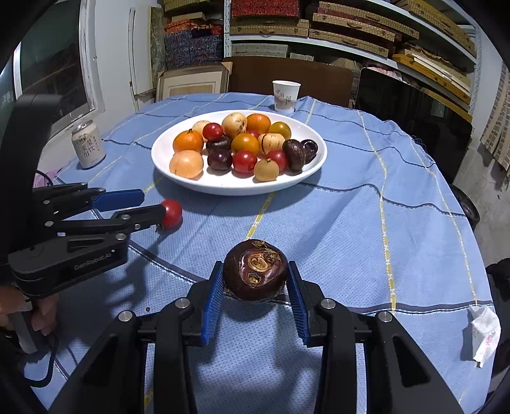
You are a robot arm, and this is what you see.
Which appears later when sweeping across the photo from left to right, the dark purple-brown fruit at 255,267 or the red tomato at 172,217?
the dark purple-brown fruit

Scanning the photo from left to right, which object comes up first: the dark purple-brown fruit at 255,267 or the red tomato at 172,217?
the red tomato

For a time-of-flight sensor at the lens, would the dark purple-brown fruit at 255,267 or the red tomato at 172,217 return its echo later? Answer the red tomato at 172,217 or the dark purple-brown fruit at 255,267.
the red tomato

